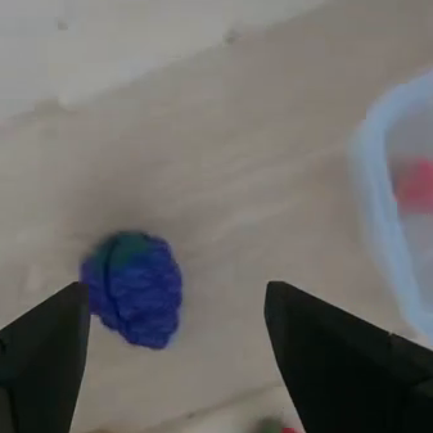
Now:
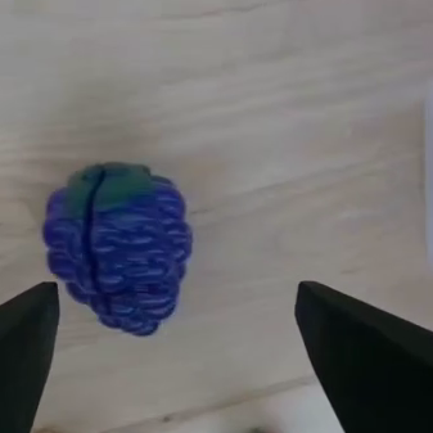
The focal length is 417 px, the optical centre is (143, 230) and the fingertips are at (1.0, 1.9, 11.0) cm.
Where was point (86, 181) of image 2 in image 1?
[104, 250]
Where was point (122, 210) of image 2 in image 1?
[129, 266]
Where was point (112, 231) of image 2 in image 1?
[123, 280]
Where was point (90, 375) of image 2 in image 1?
[125, 385]
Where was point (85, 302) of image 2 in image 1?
[113, 329]
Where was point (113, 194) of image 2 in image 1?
[122, 256]
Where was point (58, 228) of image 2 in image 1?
[88, 281]
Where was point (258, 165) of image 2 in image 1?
[229, 216]
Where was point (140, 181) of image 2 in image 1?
[139, 246]
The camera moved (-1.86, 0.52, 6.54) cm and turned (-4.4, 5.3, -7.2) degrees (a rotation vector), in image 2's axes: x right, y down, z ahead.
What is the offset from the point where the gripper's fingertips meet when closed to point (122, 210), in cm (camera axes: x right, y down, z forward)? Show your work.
Same point in image 1: (129, 266)
Lens distortion: small
Corrected for the turn = (129, 266) rotated by (4.4, -5.3, 7.2) degrees = (88, 230)
Disparity in x = 88 − 122 = -34 px
Pixels from centre = 88 − 143 = -55 px
Depth = (focal length × move right − pixels from centre × move ahead) / disparity = (417 × (-1.86) − (-55) × 6.54) / (-34) = (-775.62 − (-359.7)) / (-34) = -415.92 / (-34) = 12.2 cm
Right of the camera = (x − centre x) × depth / focal length = (122 − 143) × 12.2 / 417 = -0.6 cm
Down from the camera = (y − centre y) × depth / focal length = (210 − 230) × 12.2 / 417 = -0.6 cm
Offset = (right, down, depth) − fingertips = (-0.6, -0.6, 12.2) − (1.0, 1.9, 11.0) = (-1.6, -2.5, 1.2) cm
Between the fingers? no
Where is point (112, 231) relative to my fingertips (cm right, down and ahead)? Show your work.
Same point in image 1: (123, 280)
Lens distortion: small
Corrected for the turn = (123, 280) rotated by (4.4, -5.3, 7.2) degrees = (80, 243)
Disparity in x = 80 − 112 = -32 px
Pixels from centre = 80 − 143 = -63 px
Depth = (focal length × move right − pixels from centre × move ahead) / disparity = (417 × (-1.86) − (-63) × 6.54) / (-32) = (-775.62 − (-412.02)) / (-32) = -363.6 / (-32) = 11.4 cm
Right of the camera = (x − centre x) × depth / focal length = (112 − 143) × 11.4 / 417 = -0.8 cm
Down from the camera = (y − centre y) × depth / focal length = (231 − 230) × 11.4 / 417 = 0.0 cm
Offset = (right, down, depth) − fingertips = (-0.8, 0.0, 11.4) − (1.0, 1.9, 11.0) = (-1.8, -1.9, 0.4) cm
Between the fingers? maybe
